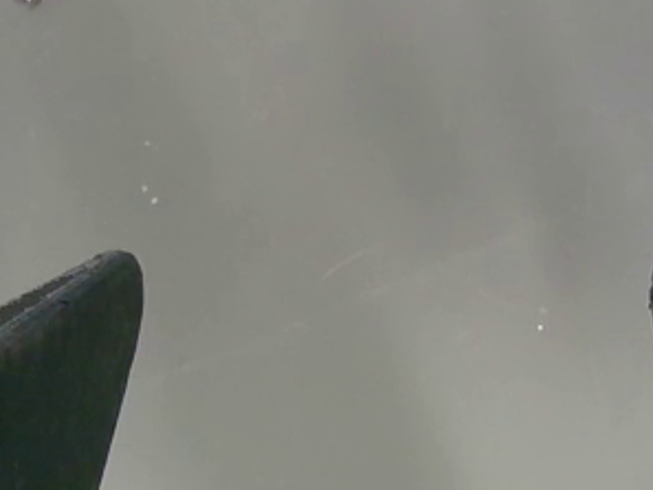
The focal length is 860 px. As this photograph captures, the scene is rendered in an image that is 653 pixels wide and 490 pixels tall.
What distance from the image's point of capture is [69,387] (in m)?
0.127

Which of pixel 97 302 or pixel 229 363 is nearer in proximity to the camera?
pixel 97 302

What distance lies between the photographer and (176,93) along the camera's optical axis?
0.949 feet

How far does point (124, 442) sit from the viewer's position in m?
0.316

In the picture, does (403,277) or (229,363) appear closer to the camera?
(403,277)

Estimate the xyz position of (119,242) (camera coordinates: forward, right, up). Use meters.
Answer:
(0.304, -0.070, 0.001)

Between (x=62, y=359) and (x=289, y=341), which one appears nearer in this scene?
(x=62, y=359)

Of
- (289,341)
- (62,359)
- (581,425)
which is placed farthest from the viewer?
(289,341)

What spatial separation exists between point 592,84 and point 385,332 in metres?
0.103

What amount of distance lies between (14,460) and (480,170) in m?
0.183

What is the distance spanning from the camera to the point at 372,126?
273 millimetres

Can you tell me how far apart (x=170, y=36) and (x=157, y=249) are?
7.2cm

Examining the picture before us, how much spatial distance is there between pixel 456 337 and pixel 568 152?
2.71 inches

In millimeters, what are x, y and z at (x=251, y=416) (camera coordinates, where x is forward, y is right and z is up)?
(301, -24, -57)

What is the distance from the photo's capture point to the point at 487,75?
10.24 inches

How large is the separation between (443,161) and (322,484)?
116 millimetres

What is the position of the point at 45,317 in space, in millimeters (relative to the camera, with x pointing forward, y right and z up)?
(119, -37, -9)

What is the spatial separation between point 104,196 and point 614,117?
0.171 m

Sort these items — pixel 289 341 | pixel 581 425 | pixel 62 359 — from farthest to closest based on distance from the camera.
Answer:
pixel 289 341 > pixel 581 425 > pixel 62 359

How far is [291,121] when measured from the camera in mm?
280

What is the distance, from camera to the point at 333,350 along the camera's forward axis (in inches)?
11.40

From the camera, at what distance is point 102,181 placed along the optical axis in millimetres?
302

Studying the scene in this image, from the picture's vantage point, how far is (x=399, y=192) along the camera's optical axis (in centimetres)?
27.4
